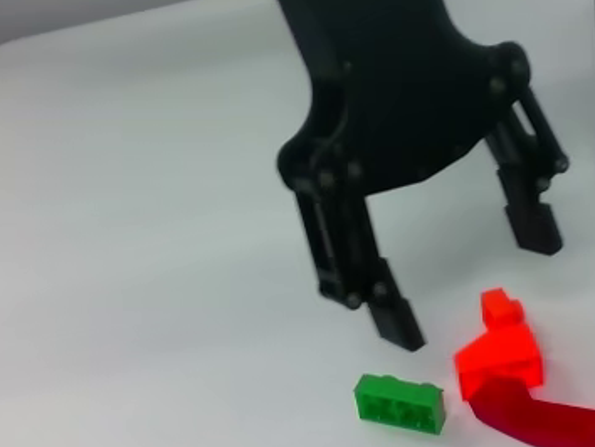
Say the depth of the point at (x=199, y=165). Report lengths in centimeters. Roughly is fine.
Answer: The point at (x=199, y=165) has a depth from the camera of 55 cm.
Where along the depth axis is the point at (x=555, y=46), counting from the camera, in centimeters? Roughly is fine.
Answer: The z-distance from the camera to the point at (x=555, y=46) is 58 cm.
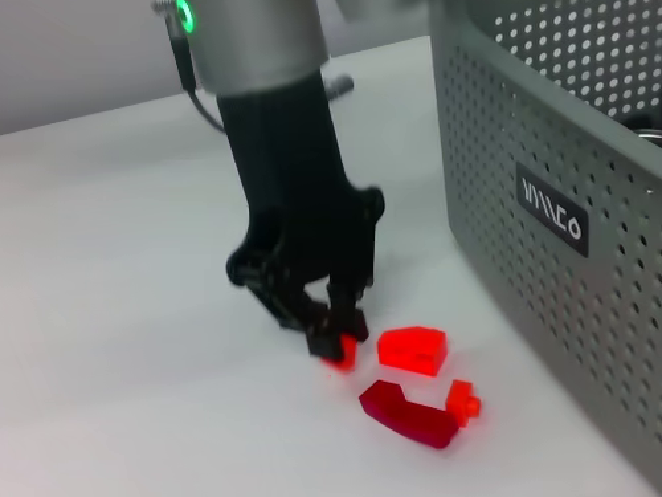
Say the depth of the point at (x=636, y=268). Report lengths in centimeters. Roughly is fine.
Answer: The point at (x=636, y=268) has a depth from the camera of 28 cm.
Where along the depth axis is the point at (x=355, y=467), counting from the camera, in centimeters? Roughly is fine.
Answer: The z-distance from the camera to the point at (x=355, y=467) is 37 cm.
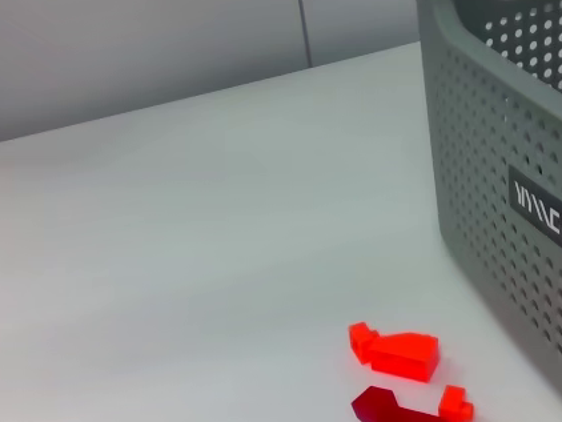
Say the depth of the point at (x=108, y=360). Report lengths in centimeters. Roughly is fine.
Answer: The point at (x=108, y=360) has a depth from the camera of 47 cm.
Where along the depth axis is the point at (x=466, y=252), counting from the camera, in centimeters? Roughly is fine.
Answer: The z-distance from the camera to the point at (x=466, y=252) is 43 cm.
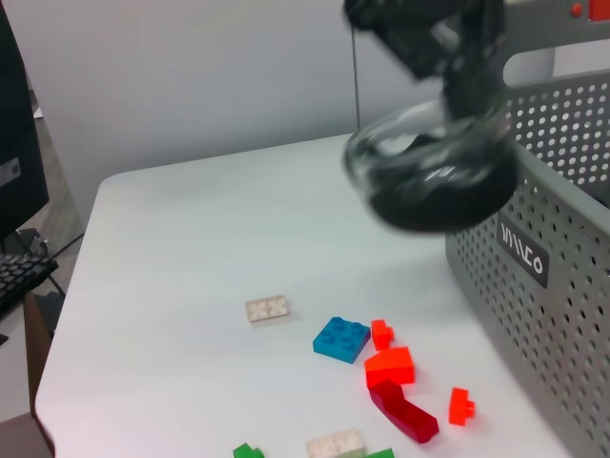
Say the depth of the point at (x=153, y=71). Report lengths in centimeters. Roughly is fine.
Answer: The point at (x=153, y=71) has a depth from the camera of 71 cm.
Where along the depth axis is the point at (x=102, y=439), counting from the camera, in centimeters? Roughly is fine.
Answer: The z-distance from the camera to the point at (x=102, y=439) is 37 cm.
